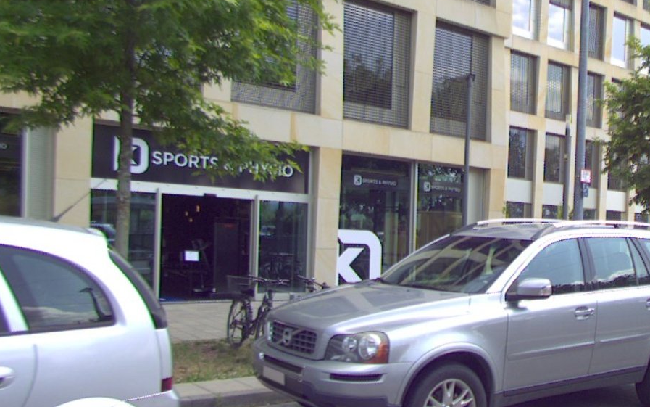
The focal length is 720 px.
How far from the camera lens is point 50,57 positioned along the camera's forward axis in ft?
25.3

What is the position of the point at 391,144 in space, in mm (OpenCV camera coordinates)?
(1735, -1454, 18408)

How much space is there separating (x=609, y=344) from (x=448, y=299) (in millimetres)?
1840

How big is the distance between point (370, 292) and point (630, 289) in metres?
2.43

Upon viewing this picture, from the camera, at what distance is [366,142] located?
18.0 metres

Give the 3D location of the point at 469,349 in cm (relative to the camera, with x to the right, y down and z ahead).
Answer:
(103, 99, 496)

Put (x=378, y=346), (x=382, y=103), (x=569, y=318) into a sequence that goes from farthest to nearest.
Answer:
(x=382, y=103) > (x=569, y=318) > (x=378, y=346)

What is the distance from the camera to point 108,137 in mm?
15332

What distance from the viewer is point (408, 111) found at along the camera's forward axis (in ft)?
62.5

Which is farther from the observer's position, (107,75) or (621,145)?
(621,145)

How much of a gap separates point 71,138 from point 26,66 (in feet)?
24.8

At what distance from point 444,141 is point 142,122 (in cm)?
1162

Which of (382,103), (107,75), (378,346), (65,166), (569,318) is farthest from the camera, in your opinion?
(382,103)

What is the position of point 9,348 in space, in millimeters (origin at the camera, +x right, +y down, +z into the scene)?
(-1451, 662, 3650)

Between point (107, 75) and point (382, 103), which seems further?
point (382, 103)

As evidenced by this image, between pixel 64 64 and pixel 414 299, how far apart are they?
5000 mm

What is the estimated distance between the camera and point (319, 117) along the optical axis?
1737cm

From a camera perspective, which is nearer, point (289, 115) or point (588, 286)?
point (588, 286)

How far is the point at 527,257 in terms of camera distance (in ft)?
18.5

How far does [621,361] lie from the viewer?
5.92 m

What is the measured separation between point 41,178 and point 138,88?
6.54 metres

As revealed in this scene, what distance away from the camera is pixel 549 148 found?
37.3m

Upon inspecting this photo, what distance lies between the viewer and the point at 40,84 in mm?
8263
